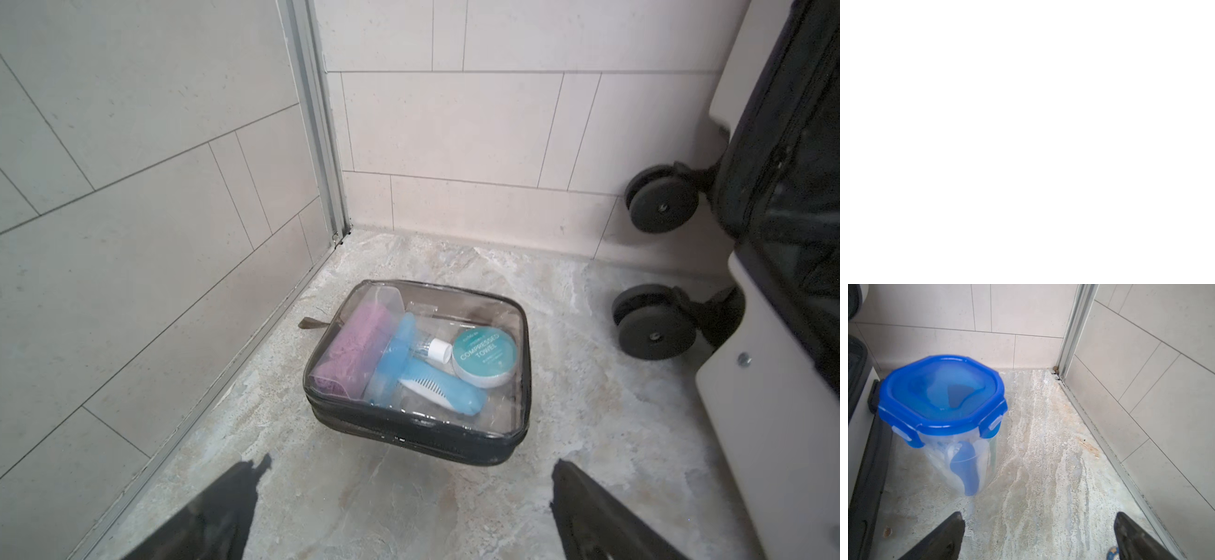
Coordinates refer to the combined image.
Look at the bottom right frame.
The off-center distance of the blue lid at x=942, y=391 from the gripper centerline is 7.8 cm to the left.
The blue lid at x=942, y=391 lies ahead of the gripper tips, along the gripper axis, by 7.3 cm.
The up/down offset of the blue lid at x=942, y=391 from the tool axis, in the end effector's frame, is 5.7 cm up.
